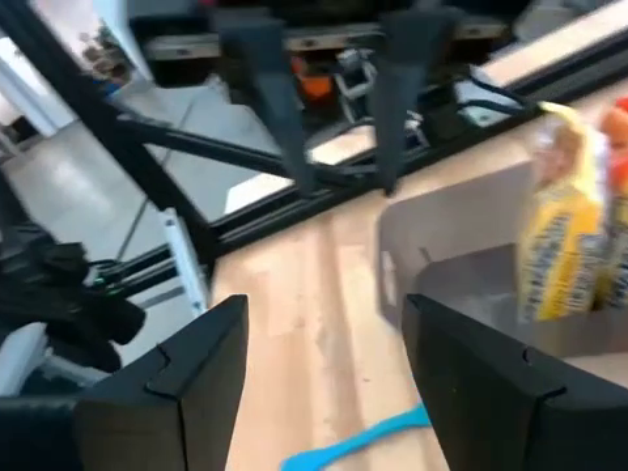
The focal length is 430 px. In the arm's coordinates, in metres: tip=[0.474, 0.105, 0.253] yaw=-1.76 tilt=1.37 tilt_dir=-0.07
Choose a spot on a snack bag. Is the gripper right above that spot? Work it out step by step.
Snack bag: pixel (564, 230)
Spot straight below the gripper: below the picture
Error right in the picture ≈ 0.103 m
Error up in the picture ≈ 0.124 m
Picture right, in the arm's axes = (cos(yaw), sin(yaw)) = (cos(-1.76), sin(-1.76)) = (-0.188, -0.982)
Picture up, in the arm's axes = (-sin(yaw), cos(yaw)) = (0.982, -0.188)
Move = error right × picture right + error up × picture up = 0.103 × (-0.188, -0.982) + 0.124 × (0.982, -0.188) = (0.102, -0.124) m
Target = tip + move = (0.474, 0.105) + (0.102, -0.124) = (0.576, -0.019) m
Length of the move = √(0.102² + (-0.124)²) = 0.161 m
Lined up (within 0.02 m)? 0.161 ≥ 0.02, so no
